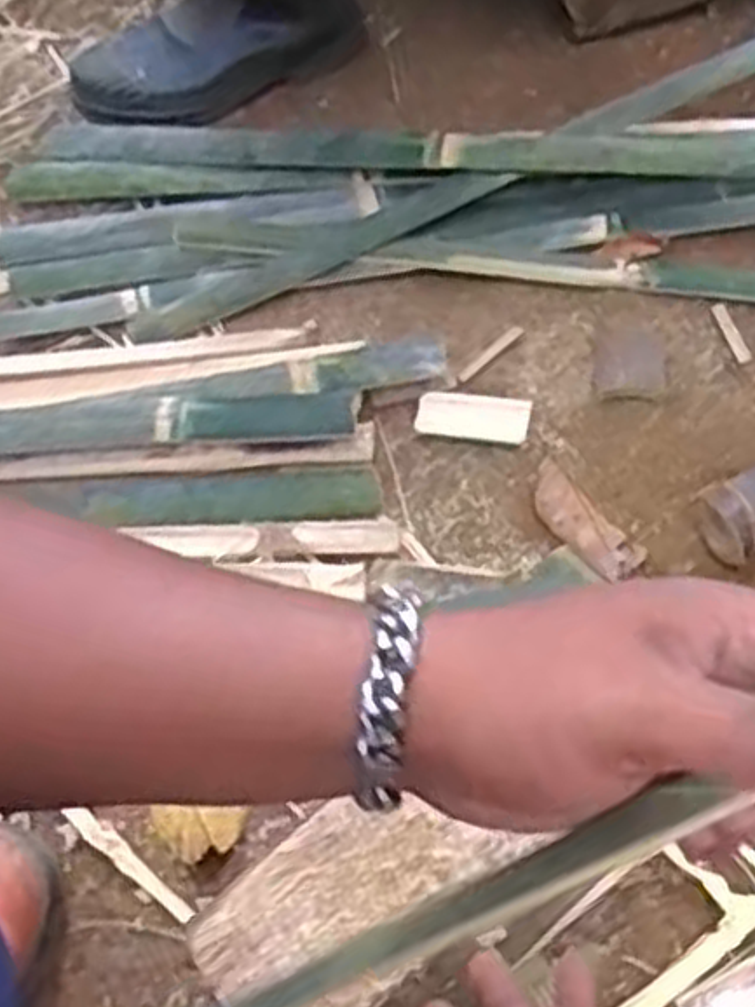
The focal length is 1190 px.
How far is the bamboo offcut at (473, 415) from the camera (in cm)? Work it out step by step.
Endpoints: (416, 411), (530, 424)
Actual span ≈ 8.2 cm
Span in the image = √((530 - 416)² + (424 - 411)²) = 115 px
Distance = focal length × actual span / span in the image = 1190 × 8.2 / 115 = 84.9 cm
